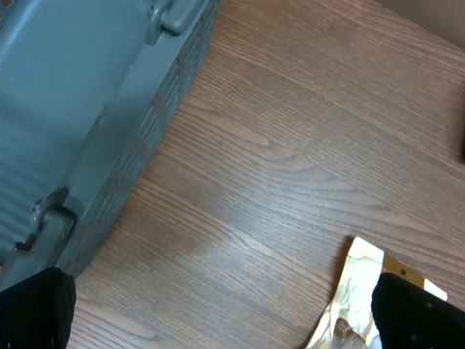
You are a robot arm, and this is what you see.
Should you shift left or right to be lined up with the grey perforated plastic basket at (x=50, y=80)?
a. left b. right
a
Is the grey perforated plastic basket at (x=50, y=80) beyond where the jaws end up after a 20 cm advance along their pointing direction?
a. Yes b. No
a
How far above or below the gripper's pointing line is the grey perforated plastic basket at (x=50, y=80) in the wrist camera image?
up: 0.6 cm
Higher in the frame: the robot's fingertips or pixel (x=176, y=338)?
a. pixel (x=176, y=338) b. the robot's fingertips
b
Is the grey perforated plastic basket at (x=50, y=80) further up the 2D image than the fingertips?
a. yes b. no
a
